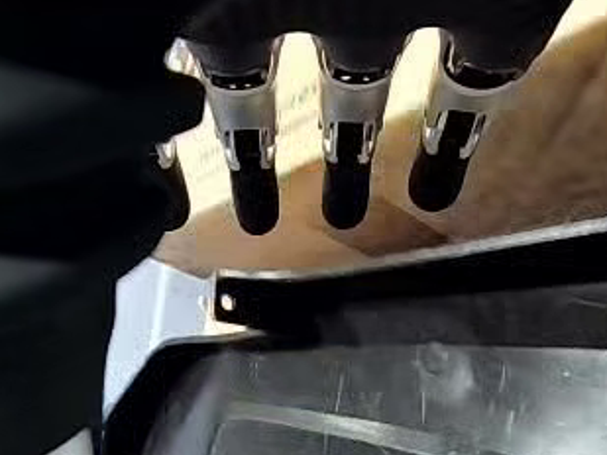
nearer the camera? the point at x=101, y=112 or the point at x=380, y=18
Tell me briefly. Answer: The point at x=101, y=112, I think.
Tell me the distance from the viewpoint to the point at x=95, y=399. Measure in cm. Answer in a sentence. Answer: I'd say 6.6 cm.
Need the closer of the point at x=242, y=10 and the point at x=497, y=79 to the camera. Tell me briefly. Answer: the point at x=242, y=10
